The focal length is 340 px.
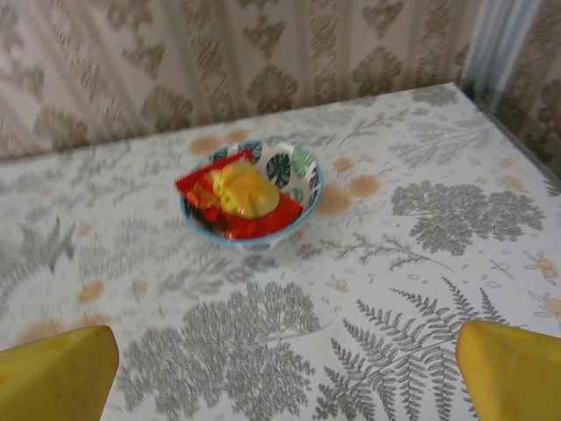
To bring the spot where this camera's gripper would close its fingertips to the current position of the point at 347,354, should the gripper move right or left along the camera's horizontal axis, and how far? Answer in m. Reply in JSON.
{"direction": "right", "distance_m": 0.045}

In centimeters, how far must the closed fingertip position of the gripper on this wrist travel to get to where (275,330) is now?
17.9

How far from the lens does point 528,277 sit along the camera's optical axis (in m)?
0.268

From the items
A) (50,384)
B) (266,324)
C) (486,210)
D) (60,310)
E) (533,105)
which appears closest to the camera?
(50,384)

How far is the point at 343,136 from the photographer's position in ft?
1.351

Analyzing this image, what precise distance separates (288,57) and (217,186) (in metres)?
0.221

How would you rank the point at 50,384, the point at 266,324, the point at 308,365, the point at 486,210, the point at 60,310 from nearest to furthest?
1. the point at 50,384
2. the point at 308,365
3. the point at 266,324
4. the point at 60,310
5. the point at 486,210

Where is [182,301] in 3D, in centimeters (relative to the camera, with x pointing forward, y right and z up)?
(28.8, -8.5, -7.7)

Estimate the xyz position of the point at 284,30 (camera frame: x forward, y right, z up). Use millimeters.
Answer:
(400, 2, 211)

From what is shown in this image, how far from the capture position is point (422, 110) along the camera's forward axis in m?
0.430

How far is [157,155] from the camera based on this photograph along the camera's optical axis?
0.426 metres

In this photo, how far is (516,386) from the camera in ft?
0.234

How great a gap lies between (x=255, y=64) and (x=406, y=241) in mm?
281

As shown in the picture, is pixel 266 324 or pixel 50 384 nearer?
pixel 50 384

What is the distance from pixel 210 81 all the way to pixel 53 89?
0.611ft

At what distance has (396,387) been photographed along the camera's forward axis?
0.228m

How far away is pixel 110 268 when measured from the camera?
318 millimetres

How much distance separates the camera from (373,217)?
1.066 feet

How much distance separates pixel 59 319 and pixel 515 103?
560mm

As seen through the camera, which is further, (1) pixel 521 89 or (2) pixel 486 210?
(1) pixel 521 89

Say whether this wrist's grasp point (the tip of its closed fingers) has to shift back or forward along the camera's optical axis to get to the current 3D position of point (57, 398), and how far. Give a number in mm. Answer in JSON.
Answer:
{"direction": "back", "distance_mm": 23}

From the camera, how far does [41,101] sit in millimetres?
413

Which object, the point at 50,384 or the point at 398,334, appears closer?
the point at 50,384

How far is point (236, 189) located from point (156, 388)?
0.523 ft

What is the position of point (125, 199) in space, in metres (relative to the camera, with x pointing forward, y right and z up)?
(0.379, -0.175, 0.012)

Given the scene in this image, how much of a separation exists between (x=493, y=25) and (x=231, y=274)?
427 mm

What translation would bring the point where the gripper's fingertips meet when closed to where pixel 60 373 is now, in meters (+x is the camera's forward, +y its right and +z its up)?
(-0.021, -0.048, 0.001)
